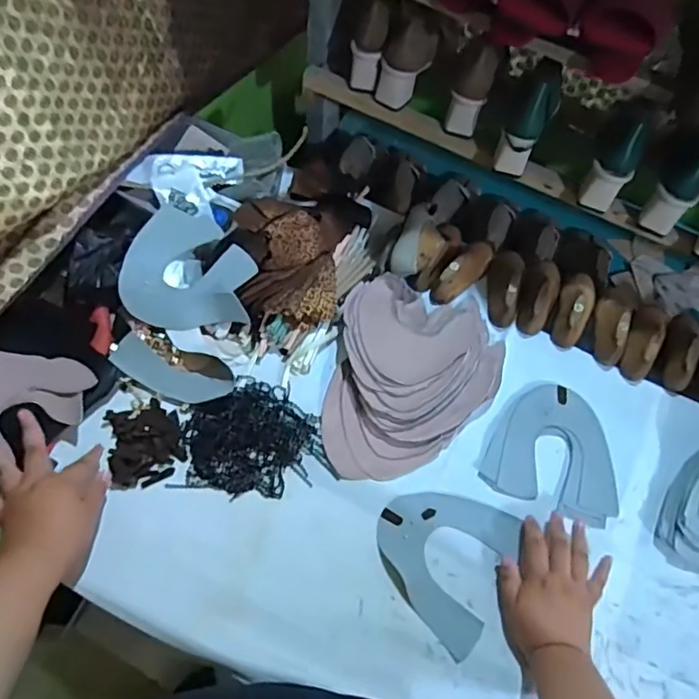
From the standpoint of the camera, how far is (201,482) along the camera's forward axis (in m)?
0.685

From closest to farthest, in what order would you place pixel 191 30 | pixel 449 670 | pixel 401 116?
pixel 449 670, pixel 191 30, pixel 401 116

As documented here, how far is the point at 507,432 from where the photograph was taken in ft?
2.448

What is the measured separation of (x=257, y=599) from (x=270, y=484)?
0.428 feet

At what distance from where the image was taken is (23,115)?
25.56 inches

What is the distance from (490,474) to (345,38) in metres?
0.719

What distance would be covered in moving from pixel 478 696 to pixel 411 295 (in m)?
0.520

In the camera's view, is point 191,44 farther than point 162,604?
Yes

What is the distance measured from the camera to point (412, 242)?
2.634 feet

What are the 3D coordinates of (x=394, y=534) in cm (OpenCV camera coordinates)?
(5.5, 22.4, 67.8)

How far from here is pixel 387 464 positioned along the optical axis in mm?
715

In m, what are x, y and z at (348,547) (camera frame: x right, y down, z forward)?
(-0.002, 0.238, 0.669)

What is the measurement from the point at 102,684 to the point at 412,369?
1.082 meters

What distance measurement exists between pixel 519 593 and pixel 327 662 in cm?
22.6

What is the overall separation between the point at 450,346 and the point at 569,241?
0.514 meters

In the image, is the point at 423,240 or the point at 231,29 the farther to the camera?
the point at 231,29

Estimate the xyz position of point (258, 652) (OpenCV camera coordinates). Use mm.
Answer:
(-100, 333, 614)

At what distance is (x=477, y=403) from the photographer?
744mm

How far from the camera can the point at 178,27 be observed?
0.813 meters

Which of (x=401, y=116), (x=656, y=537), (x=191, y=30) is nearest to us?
(x=656, y=537)

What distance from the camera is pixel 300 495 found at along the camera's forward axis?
693 mm

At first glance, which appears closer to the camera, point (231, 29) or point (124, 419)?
point (124, 419)

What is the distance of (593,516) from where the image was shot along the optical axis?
700 millimetres
